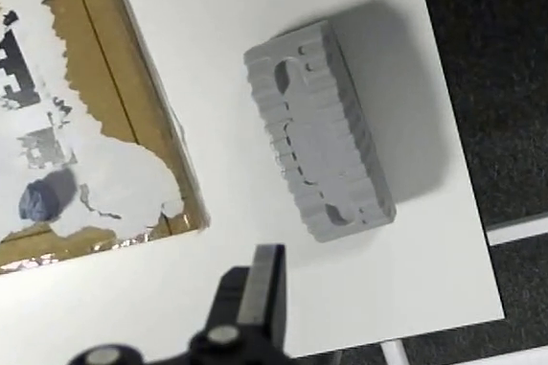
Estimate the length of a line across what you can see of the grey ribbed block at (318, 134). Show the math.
Real size ≈ 12.8 cm
Endpoints: (283, 35), (354, 233)
Size in pixels = √((354 − 283)² + (233 − 35)²) = 210 px
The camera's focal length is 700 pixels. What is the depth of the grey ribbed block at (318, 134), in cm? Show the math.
Depth = focal length × real size / size in pixels = 700 × 12.8 / 210 = 42.7 cm
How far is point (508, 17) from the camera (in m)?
1.15
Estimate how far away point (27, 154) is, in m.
0.49
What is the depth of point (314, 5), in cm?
43.8
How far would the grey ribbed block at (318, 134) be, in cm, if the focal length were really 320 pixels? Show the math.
Depth = focal length × real size / size in pixels = 320 × 12.8 / 210 = 19.5 cm
